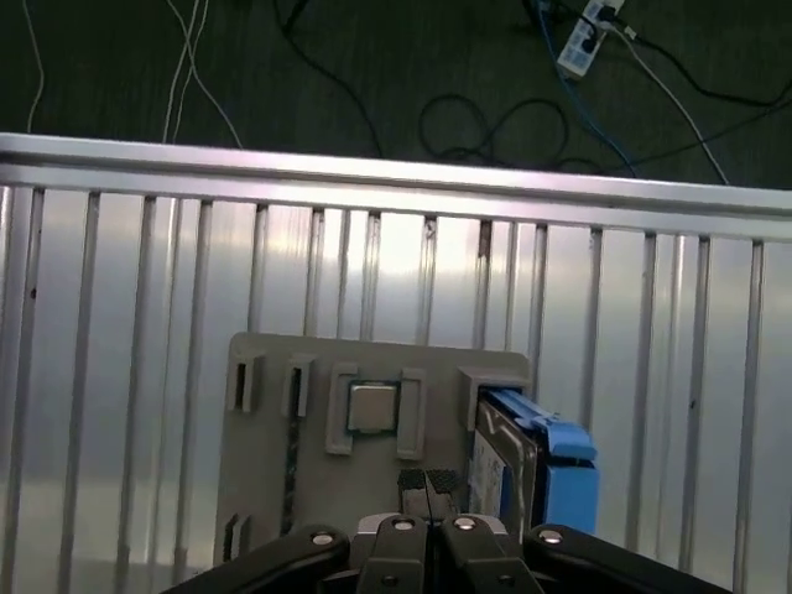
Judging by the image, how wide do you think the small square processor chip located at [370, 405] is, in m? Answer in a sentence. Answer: To grasp the small square processor chip located at [370, 405], the gripper must open about 0.031 meters.
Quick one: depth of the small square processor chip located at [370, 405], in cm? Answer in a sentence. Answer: The camera sees the small square processor chip located at [370, 405] at a depth of 32.9 centimeters.
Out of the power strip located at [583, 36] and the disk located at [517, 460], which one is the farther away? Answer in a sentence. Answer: Comparing how far the power strip located at [583, 36] and the disk located at [517, 460] are from the camera, the farther is the power strip.
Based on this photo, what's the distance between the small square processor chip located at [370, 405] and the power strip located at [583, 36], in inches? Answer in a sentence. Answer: Going straight from the small square processor chip located at [370, 405] to the power strip located at [583, 36] covers 47.8 inches.
